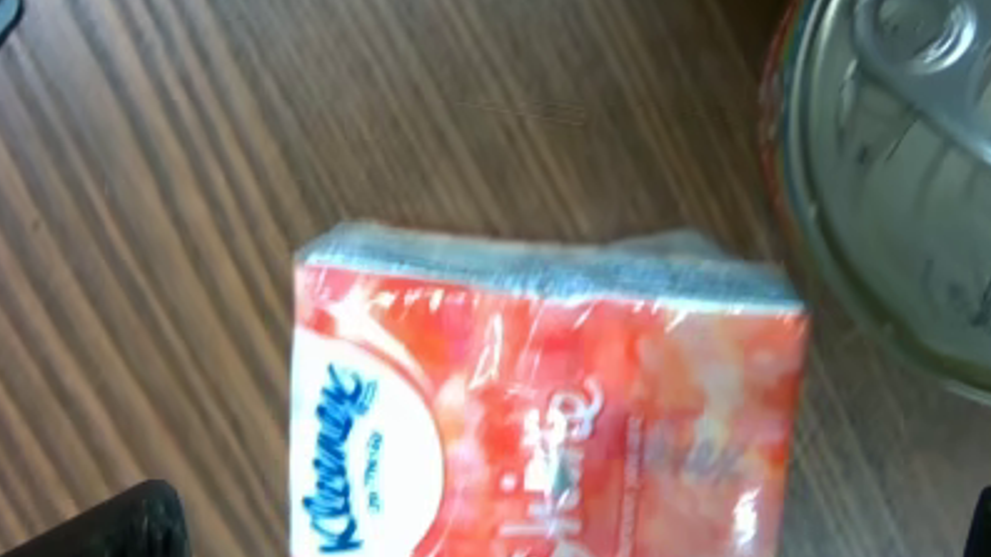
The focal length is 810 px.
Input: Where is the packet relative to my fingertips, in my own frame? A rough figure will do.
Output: 0.00 m left, 0.00 m up and 0.02 m forward
